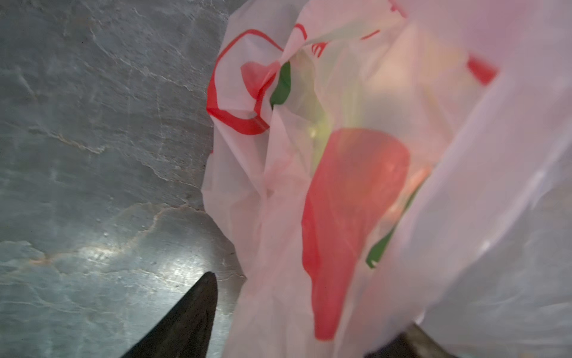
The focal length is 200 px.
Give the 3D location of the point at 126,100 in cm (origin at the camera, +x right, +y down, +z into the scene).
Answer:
(-10.3, -4.4, 13.0)

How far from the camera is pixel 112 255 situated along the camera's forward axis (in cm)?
12.9

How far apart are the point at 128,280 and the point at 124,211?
0.04 meters

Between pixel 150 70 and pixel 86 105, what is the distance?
0.139 feet

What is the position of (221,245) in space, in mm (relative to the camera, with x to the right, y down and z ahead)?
(-50, 54, 156)

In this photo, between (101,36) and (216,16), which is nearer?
(101,36)

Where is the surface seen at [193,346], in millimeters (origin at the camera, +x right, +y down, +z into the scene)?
(-34, 60, 73)

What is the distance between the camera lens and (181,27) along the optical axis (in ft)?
0.46

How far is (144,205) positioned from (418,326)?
158mm

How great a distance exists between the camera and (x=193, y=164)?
5.77 inches

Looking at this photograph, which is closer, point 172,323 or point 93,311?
point 172,323

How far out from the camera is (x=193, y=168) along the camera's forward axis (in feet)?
0.48

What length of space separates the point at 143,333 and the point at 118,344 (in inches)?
0.56

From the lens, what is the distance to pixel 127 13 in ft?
0.42

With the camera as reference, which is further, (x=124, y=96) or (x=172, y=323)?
(x=124, y=96)

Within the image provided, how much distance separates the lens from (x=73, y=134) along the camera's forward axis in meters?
0.12

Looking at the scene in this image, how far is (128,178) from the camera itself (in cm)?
13.1

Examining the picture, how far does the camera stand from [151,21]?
0.13 metres

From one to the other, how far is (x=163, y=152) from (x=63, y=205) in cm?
6.0

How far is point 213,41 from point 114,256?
0.16 meters

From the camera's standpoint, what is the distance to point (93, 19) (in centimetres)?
12.2
